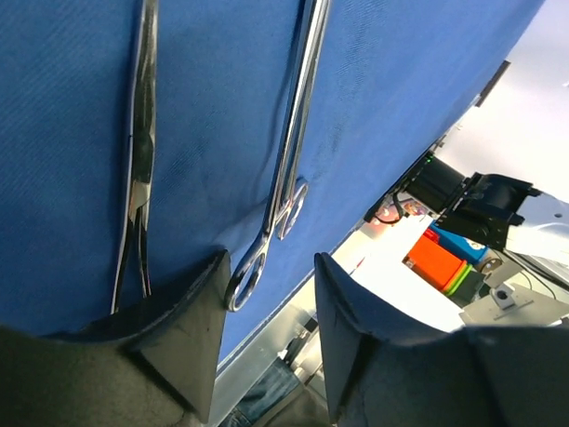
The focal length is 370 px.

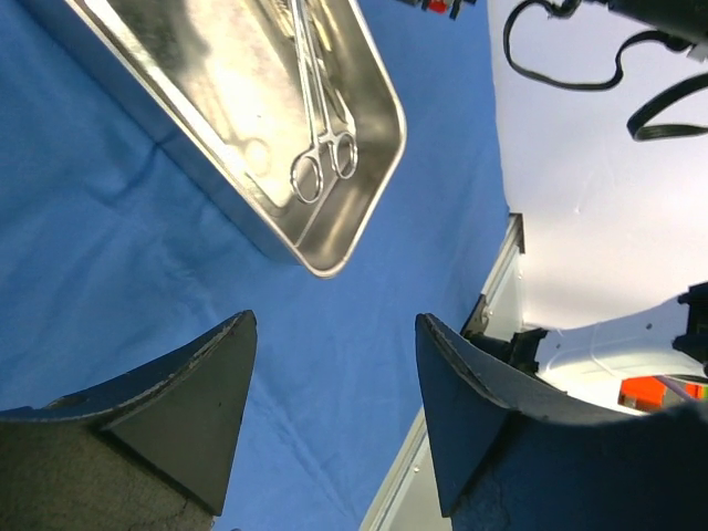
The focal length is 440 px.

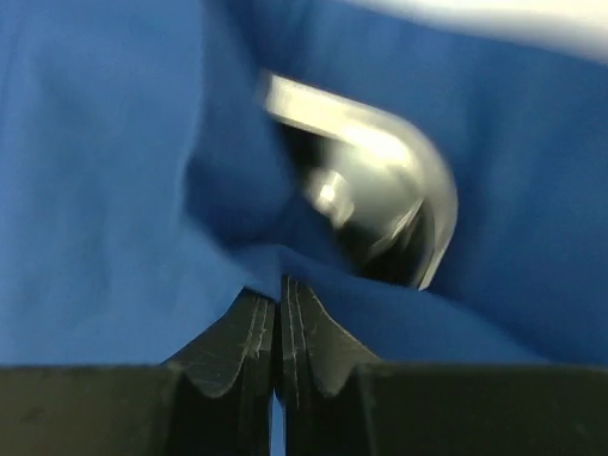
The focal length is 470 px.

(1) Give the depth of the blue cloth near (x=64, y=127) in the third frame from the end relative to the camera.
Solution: ~0.056 m
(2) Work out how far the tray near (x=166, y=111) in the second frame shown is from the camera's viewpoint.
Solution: ~0.194 m
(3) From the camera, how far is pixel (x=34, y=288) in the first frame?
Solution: ~0.075 m
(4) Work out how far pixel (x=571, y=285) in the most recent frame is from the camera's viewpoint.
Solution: ~0.177 m
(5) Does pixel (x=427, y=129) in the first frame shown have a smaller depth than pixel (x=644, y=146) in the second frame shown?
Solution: Yep
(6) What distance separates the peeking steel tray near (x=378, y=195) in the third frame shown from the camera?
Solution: ~0.175 m
